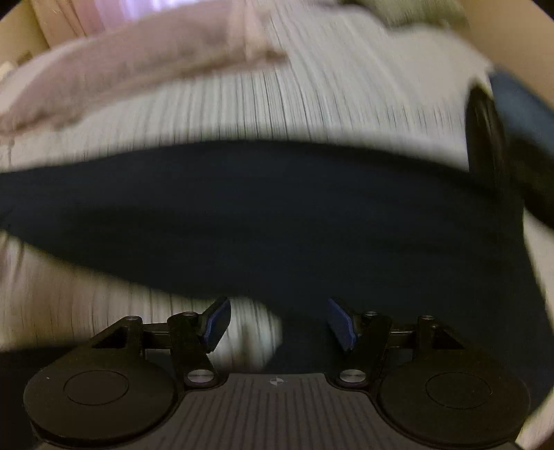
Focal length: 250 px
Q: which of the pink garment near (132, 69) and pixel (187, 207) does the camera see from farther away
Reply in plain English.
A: In terms of distance to the camera, between the pink garment near (132, 69) and pixel (187, 207) the larger belongs to the pink garment near (132, 69).
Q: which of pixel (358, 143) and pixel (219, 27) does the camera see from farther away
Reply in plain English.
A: In terms of distance to the camera, between pixel (358, 143) and pixel (219, 27) the larger belongs to pixel (219, 27).
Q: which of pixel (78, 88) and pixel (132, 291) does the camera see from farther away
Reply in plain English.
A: In terms of distance to the camera, between pixel (78, 88) and pixel (132, 291) the larger belongs to pixel (78, 88).
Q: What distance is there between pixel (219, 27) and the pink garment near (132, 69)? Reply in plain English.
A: Straight-line distance, pixel (219, 27) to the pink garment near (132, 69): 17.1 centimeters.
